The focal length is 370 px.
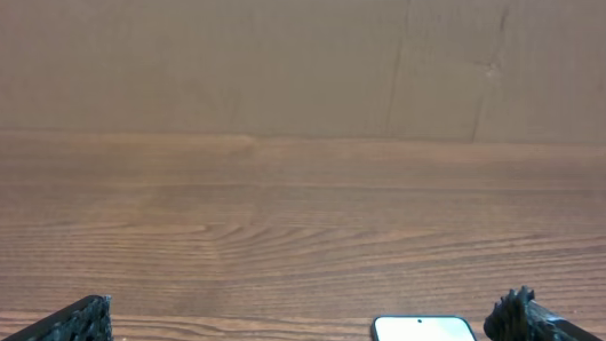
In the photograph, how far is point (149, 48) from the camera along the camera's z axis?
1.833 ft

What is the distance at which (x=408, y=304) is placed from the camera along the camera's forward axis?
312 millimetres

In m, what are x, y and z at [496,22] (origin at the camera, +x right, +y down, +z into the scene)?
(0.284, -0.217, 0.559)

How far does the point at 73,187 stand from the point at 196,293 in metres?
0.257

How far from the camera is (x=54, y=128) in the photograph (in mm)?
609

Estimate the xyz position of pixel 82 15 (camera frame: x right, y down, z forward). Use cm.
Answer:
(-32.2, -22.6, 53.6)

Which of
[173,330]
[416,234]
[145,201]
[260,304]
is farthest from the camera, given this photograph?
[145,201]

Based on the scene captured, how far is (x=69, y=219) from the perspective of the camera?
1.301 feet

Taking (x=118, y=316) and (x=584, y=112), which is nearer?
(x=118, y=316)

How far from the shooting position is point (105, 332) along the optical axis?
0.089 meters

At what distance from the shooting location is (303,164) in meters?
0.530

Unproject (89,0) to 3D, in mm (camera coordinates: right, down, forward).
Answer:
(-306, -243, 527)

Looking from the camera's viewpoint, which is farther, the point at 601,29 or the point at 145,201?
the point at 601,29

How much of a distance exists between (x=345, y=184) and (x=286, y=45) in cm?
23.5

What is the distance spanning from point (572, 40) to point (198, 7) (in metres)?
0.557

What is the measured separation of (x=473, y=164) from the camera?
551mm

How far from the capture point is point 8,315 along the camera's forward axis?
0.283 m

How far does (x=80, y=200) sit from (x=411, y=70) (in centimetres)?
49.6

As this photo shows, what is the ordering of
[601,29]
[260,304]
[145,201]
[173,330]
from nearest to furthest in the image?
[173,330] < [260,304] < [145,201] < [601,29]

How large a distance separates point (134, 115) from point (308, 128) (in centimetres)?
28.7

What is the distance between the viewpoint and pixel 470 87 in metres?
0.600

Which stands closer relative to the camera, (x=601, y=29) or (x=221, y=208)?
(x=221, y=208)

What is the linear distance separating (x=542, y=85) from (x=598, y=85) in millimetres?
89
